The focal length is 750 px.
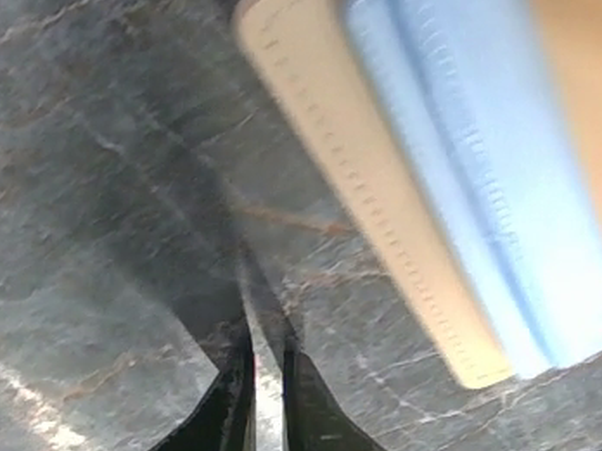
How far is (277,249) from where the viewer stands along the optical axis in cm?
13.0

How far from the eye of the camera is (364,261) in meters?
0.136

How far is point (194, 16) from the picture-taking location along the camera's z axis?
10.2 centimetres

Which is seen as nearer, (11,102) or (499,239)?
(11,102)

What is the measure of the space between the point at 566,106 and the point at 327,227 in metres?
0.042

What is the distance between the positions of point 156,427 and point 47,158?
2.73 inches

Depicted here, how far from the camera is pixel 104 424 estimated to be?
0.151 metres

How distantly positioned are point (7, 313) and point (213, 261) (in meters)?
0.037

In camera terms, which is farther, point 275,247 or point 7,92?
point 275,247

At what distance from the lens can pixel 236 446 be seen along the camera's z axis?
9.6 cm

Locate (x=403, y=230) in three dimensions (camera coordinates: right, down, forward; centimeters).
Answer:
(1.7, 0.1, 12.7)

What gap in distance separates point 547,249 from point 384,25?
5.3 centimetres

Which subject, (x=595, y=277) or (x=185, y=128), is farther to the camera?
(x=595, y=277)

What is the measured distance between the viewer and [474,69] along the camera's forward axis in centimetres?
10.5

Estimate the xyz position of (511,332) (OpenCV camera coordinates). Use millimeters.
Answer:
(41, 21, 147)

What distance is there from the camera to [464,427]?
0.177 m

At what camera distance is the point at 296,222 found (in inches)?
5.02

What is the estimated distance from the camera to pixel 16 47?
0.100 m

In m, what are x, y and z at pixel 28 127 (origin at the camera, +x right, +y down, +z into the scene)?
(-0.039, -0.014, 0.107)

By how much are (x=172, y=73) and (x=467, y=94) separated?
4.2 centimetres

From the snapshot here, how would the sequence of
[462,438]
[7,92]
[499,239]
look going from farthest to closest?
[462,438]
[499,239]
[7,92]

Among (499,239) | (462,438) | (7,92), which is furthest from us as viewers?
(462,438)

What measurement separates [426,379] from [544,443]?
4.9cm
